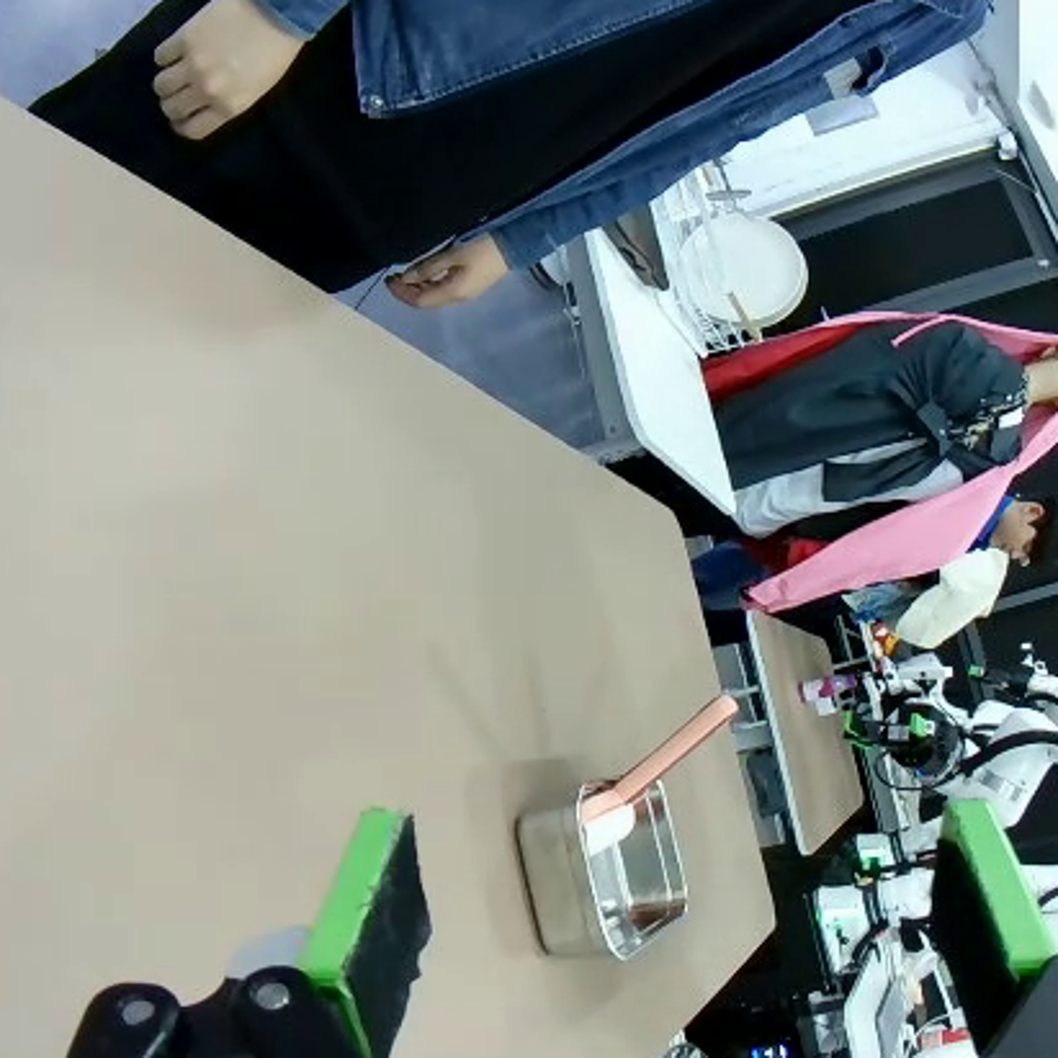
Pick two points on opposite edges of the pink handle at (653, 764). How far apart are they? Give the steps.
Physical size ≈ 13.6 cm
Edges: (583, 819), (735, 701)
Size in pixels = √((735 - 583)² + (819 - 701)²) = 192 px
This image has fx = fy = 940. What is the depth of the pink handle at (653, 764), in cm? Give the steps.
Depth = focal length · physical size / size in pixels = 940 · 13.6 / 192 = 66.6 cm
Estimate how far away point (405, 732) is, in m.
0.54
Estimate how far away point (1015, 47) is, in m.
3.99
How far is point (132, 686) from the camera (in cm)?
35.2
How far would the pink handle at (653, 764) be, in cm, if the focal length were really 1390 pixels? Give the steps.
Depth = focal length · physical size / size in pixels = 1390 · 13.6 / 192 = 98.5 cm
